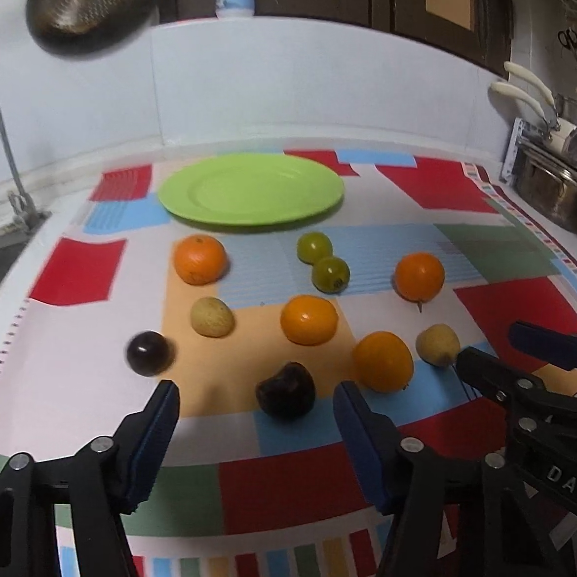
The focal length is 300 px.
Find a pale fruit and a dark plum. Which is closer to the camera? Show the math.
Pale fruit: pixel (211, 317), depth ≈ 18.5 cm
Dark plum: pixel (286, 389), depth ≈ 14.3 cm
Depths: 14.3 < 18.5
Closer to the camera: dark plum
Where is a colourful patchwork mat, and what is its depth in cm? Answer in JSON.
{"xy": [502, 298], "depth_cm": 21.6}
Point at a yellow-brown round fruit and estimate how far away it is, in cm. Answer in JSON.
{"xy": [438, 344], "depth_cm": 16.1}
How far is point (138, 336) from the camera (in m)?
0.169
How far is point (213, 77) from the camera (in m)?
0.351
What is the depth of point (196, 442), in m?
0.146
